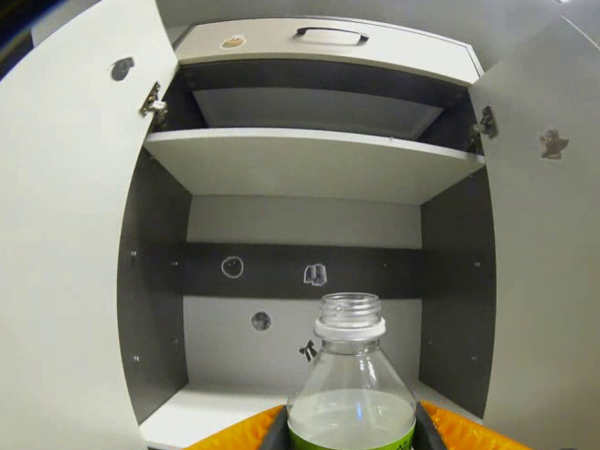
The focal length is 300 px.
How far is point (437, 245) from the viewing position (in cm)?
51.8

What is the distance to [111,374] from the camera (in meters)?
0.241

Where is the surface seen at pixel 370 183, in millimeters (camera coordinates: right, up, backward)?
(124, 89, -520)

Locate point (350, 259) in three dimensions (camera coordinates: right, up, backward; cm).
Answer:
(10.0, -7.7, -57.4)

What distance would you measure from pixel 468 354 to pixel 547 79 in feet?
1.541

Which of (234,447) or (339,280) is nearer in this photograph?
(234,447)

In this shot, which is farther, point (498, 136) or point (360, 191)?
point (360, 191)

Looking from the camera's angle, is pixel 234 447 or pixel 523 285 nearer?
pixel 234 447

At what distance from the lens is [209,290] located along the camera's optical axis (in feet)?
1.805

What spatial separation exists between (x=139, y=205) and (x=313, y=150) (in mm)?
264

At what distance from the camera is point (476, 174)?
408 mm

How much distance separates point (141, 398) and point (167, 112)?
475 mm

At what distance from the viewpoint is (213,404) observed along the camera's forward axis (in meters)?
0.411

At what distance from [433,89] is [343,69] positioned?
165mm

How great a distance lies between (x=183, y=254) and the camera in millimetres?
564

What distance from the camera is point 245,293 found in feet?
1.808

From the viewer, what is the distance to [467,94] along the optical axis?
419mm

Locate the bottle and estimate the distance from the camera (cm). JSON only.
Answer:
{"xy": [352, 420], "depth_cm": 8.7}

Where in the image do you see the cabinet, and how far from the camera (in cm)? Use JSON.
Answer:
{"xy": [306, 162], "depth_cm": 46.0}
